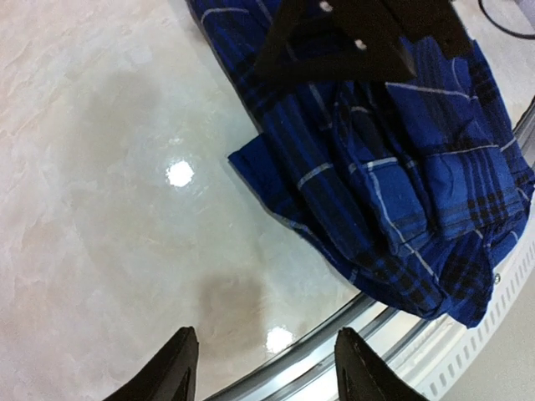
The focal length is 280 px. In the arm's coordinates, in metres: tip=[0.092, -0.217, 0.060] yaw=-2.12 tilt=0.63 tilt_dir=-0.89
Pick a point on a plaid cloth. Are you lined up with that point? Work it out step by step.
Plaid cloth: at (405, 180)
Going straight down, the gripper lands at: (241, 307)
Error right in the picture ≈ 0.095 m
Error up in the picture ≈ 0.072 m
Picture right, in the arm's axes = (cos(yaw), sin(yaw)) = (cos(-2.12), sin(-2.12)) = (-0.522, -0.853)
Picture up, in the arm's axes = (-sin(yaw), cos(yaw)) = (0.853, -0.522)
Move = error right × picture right + error up × picture up = 0.095 × (-0.522, -0.853) + 0.072 × (0.853, -0.522) = (0.012, -0.119) m
Goal = tip + move = (0.092, -0.217) + (0.012, -0.119) = (0.104, -0.336) m
Length of the move = √(0.012² + (-0.119)²) = 0.120 m
Lined up (within 0.02 m)? 0.120 ≥ 0.02, so no
